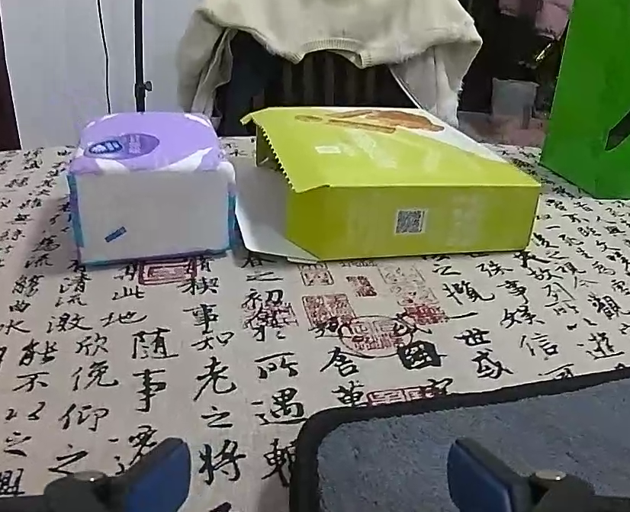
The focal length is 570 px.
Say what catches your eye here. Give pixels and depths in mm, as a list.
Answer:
- calligraphy tablecloth (187, 349): 271 mm
- grey towel (629, 456): 203 mm
- lime-green box (393, 197): 347 mm
- purple tissue pack (149, 189): 323 mm

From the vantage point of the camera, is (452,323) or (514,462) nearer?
(514,462)

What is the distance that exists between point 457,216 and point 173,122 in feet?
0.68

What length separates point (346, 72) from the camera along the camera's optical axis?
129.3cm

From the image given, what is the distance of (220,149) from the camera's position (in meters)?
0.35

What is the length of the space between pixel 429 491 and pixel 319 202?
0.644 ft

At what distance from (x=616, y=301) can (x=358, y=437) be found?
0.23 metres

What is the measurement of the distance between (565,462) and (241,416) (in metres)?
0.14

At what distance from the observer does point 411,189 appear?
0.35m

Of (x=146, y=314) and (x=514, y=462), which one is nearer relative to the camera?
(x=514, y=462)

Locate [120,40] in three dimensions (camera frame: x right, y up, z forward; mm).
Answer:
(-547, 619, 1475)

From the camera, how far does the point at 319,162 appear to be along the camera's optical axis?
366 mm

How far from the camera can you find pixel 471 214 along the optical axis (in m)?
0.36

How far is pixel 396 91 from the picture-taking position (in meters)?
1.33

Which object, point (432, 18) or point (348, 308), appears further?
point (432, 18)

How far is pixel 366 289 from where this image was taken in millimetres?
332

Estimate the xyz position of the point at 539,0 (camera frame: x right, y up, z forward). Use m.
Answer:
(1.118, 1.313, 2.517)

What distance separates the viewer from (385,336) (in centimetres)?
29.1
